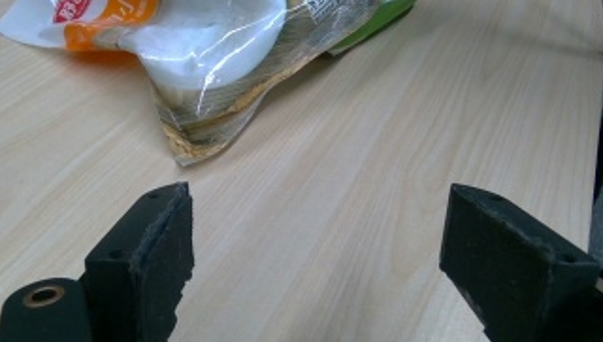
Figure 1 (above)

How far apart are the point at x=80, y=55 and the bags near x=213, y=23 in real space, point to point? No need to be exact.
10 cm
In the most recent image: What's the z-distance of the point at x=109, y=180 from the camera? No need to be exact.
19 cm
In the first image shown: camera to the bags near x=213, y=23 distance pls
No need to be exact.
21 cm
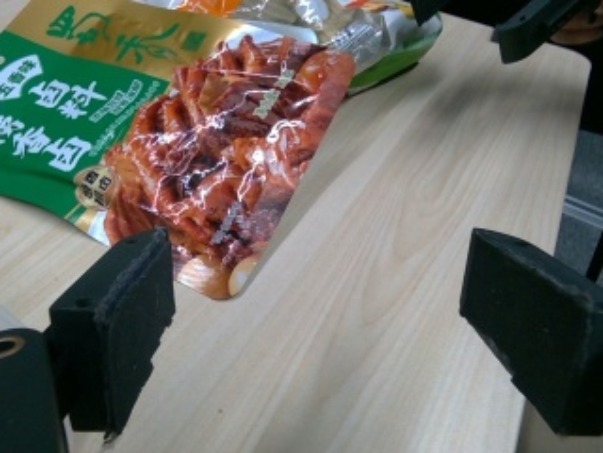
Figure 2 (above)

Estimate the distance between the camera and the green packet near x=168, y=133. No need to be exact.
22 cm
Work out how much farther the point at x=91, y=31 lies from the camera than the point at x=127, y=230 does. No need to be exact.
6 cm
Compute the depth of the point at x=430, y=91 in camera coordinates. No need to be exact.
33 cm
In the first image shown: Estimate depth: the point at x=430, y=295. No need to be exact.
17 cm
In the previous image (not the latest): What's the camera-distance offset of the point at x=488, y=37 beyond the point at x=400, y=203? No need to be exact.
10 cm
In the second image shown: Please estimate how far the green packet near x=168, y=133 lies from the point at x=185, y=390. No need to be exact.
13 cm
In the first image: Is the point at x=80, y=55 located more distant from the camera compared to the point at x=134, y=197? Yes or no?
yes
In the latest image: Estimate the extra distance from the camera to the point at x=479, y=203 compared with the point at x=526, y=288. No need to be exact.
16 cm
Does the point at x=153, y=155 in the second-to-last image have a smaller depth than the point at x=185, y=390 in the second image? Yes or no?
no
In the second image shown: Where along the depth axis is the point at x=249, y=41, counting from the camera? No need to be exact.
25 cm
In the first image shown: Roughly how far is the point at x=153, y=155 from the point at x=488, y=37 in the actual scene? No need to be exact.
24 cm
